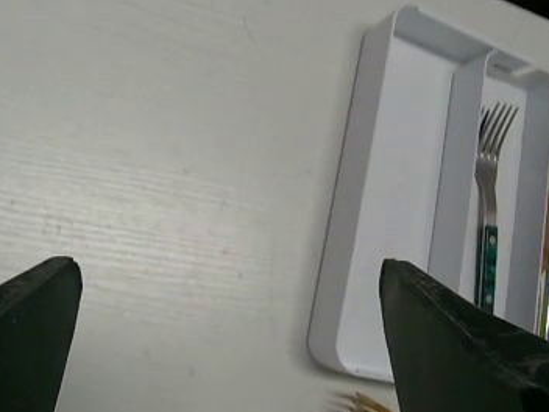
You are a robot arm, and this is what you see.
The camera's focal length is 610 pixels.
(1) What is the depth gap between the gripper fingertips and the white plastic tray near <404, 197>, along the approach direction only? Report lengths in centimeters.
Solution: approximately 22.3 centimeters
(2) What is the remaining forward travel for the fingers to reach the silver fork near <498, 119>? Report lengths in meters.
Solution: approximately 0.300 meters
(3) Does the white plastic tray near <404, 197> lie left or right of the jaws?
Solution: right
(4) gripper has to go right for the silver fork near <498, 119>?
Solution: yes
